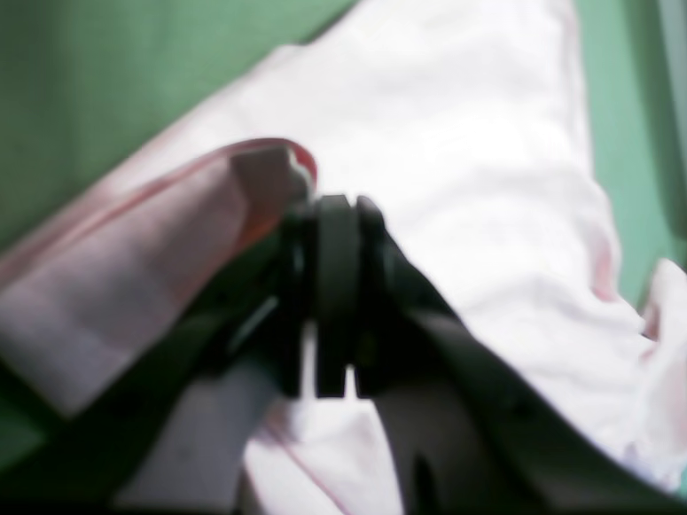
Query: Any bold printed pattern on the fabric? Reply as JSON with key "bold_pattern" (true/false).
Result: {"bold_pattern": false}
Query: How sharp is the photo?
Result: Blurry and soft
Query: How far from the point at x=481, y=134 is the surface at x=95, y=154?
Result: 22 centimetres.
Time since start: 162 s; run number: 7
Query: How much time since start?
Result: It has been 162 s since the start.
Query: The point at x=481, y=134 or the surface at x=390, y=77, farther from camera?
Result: The point at x=481, y=134.
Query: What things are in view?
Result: A black gripper, a pale pinkish-white cloth and a green background are in view.
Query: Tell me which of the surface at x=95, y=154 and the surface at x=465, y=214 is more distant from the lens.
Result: The surface at x=465, y=214.
